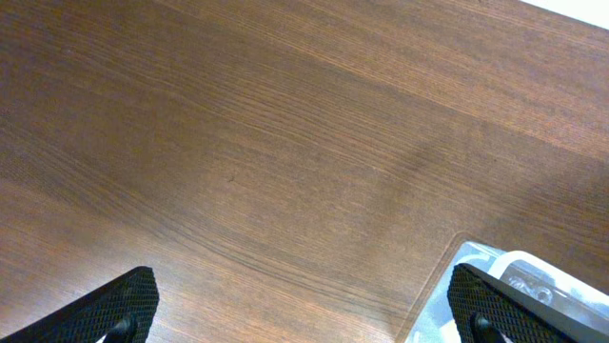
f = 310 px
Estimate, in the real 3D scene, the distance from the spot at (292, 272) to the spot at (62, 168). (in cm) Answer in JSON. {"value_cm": 32.3}
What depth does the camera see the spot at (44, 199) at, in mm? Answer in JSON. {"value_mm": 393}
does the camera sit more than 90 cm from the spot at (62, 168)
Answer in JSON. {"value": false}
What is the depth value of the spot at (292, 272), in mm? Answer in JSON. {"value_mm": 379}
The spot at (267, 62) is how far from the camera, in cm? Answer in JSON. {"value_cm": 38.2}
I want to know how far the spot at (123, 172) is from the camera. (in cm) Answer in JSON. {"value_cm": 38.9}
